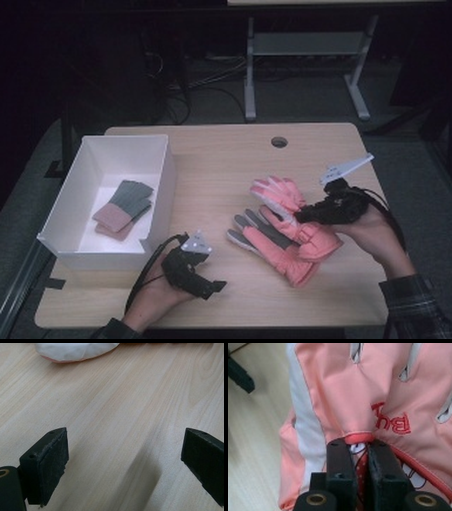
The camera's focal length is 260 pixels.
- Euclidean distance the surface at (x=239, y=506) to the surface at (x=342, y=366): 19 cm
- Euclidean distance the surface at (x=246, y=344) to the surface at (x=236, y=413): 12 cm
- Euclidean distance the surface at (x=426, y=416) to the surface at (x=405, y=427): 1 cm
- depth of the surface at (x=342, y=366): 11 cm
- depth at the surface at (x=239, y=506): 24 cm
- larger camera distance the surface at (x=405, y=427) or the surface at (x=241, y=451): The surface at (x=241, y=451)
